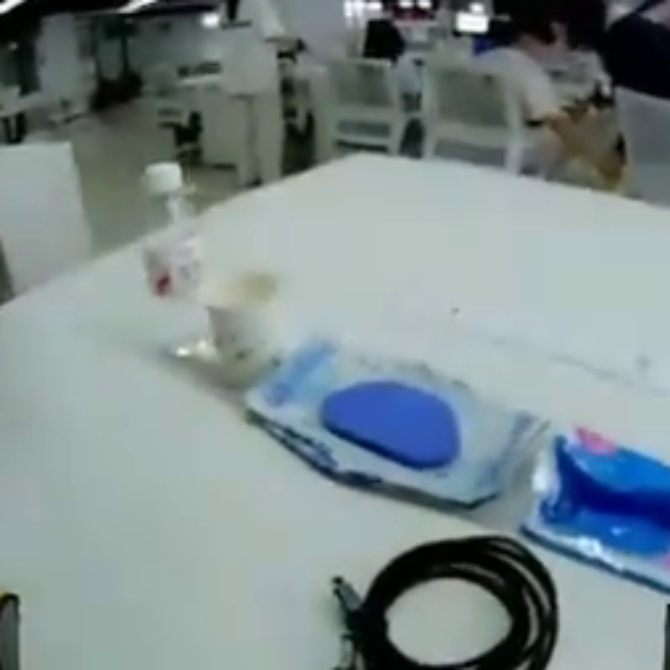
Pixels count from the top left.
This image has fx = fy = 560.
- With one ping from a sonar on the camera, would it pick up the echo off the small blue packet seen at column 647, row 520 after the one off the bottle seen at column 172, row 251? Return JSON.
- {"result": "no"}
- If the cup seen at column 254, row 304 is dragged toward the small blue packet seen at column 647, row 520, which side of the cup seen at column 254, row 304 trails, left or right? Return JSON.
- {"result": "left"}
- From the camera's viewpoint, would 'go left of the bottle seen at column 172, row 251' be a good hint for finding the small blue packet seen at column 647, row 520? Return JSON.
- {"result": "no"}
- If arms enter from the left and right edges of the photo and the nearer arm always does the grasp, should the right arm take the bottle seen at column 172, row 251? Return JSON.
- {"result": "no"}
